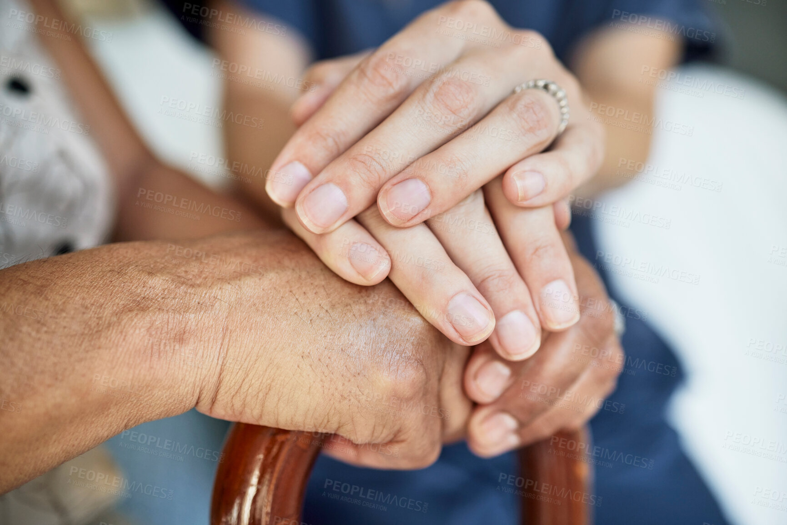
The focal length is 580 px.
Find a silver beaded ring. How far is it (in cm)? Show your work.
Position in the image: (554, 93)
Edge pixels: (533, 80), (568, 115)
Apparent span = sqrt((568 - 533)^2 + (115 - 80)^2) = 49 px
Real span ≈ 1.7 cm
Depth = focal length * real span / apparent span = 580 * 1.7 / 49 = 20.1 cm
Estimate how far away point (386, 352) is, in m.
0.159
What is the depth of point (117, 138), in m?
0.284
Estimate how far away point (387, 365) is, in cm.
15.7
